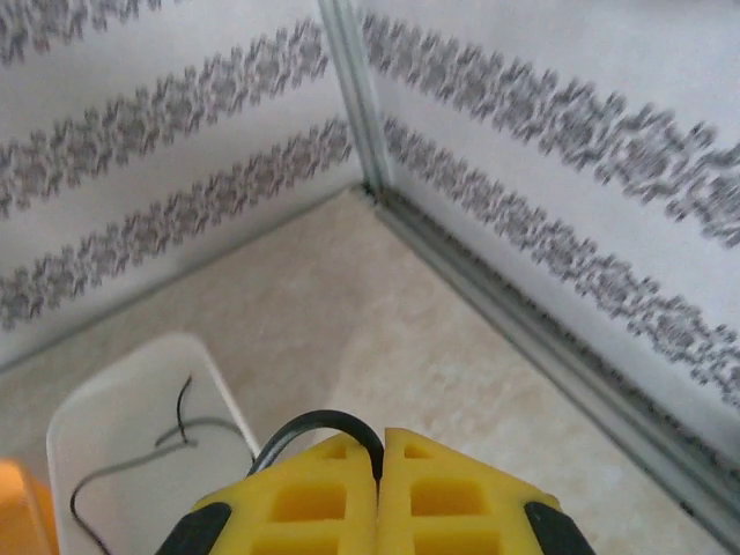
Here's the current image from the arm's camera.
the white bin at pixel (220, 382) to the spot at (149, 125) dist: 12.9 inches
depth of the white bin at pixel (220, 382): 16.7 inches
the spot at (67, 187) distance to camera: 21.0 inches
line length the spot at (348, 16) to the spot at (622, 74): 14.8 inches
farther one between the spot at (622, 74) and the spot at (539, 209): the spot at (539, 209)
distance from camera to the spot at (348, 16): 21.6 inches
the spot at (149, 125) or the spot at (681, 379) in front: the spot at (681, 379)
